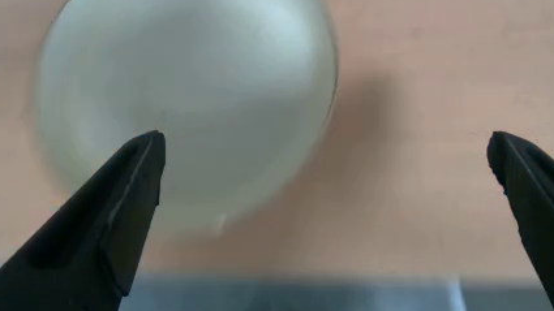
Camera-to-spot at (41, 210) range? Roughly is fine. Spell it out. Twenty-two centimetres.
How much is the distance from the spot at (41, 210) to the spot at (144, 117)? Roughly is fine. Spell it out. Seven centimetres.
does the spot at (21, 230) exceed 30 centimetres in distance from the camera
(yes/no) No.
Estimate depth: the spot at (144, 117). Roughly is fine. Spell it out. Twenty-two centimetres.
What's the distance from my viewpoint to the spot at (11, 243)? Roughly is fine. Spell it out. Twenty-two centimetres.
